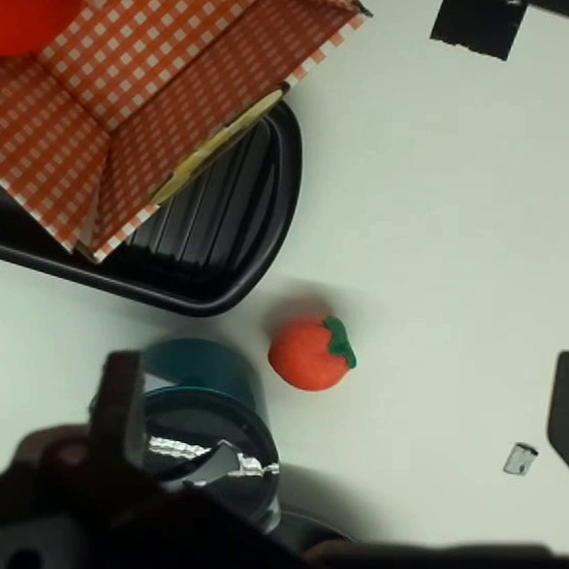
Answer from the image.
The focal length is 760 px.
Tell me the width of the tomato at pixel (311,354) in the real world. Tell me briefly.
Measured across, the tomato at pixel (311,354) comes to 0.05 meters.
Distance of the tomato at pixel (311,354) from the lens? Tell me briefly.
Looking through the camera, the tomato at pixel (311,354) is about 0.49 meters away.
